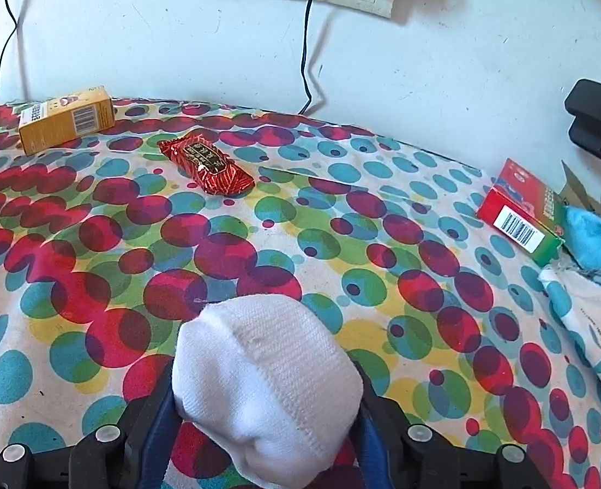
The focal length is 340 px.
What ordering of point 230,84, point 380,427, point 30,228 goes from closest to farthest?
point 380,427, point 30,228, point 230,84

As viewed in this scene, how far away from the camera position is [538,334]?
0.550ft

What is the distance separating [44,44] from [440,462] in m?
0.488

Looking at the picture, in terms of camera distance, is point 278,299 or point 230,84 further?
point 230,84

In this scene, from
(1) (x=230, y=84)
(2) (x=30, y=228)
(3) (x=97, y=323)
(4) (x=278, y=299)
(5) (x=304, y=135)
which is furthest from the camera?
(1) (x=230, y=84)

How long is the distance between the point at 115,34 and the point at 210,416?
0.367 m

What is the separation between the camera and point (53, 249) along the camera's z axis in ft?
0.478

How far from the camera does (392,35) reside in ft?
0.830

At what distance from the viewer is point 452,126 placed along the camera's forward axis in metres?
0.300

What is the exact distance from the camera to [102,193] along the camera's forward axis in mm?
187

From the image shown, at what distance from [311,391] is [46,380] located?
0.349ft

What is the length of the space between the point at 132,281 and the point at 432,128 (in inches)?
11.78

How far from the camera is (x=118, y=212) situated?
0.178 meters

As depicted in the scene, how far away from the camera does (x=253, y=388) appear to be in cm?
8.0

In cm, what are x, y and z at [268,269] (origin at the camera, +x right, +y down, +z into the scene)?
(-1.6, 1.3, 16.5)

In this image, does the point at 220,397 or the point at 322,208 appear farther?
the point at 322,208

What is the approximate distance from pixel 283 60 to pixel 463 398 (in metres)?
0.299

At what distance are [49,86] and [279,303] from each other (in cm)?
42.7

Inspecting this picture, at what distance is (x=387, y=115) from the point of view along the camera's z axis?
1.006ft

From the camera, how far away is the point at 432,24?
0.781ft

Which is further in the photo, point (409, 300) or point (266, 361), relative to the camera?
point (409, 300)

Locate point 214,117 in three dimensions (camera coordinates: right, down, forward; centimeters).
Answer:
(-7.6, -11.8, 28.5)

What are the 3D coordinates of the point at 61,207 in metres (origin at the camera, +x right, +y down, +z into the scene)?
(-0.149, -0.028, 0.173)
